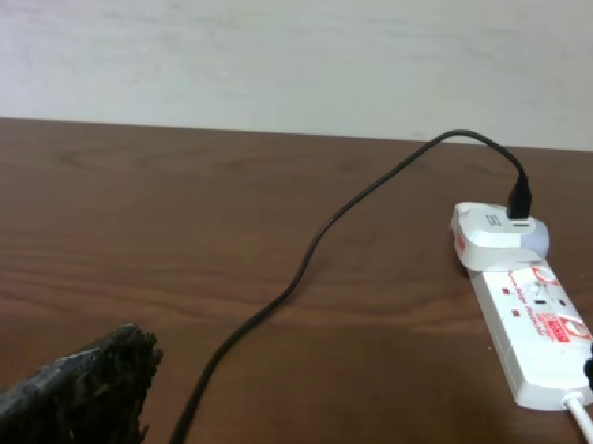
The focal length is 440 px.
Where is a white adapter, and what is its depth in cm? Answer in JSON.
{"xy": [543, 337], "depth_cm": 29.0}
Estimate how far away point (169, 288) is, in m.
0.347
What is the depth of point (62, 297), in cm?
33.1
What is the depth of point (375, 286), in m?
0.362
